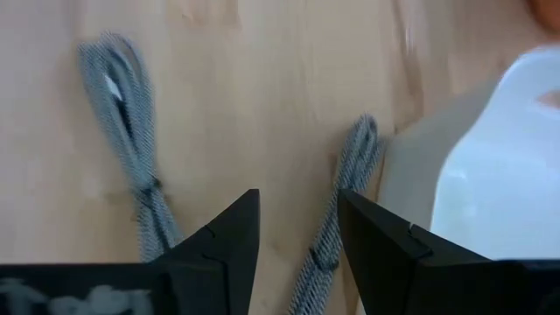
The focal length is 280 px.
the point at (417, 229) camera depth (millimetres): 72
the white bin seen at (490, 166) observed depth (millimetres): 170
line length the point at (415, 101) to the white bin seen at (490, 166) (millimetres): 59
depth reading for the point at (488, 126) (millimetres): 158
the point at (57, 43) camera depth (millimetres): 150
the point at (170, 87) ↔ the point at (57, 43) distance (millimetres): 62
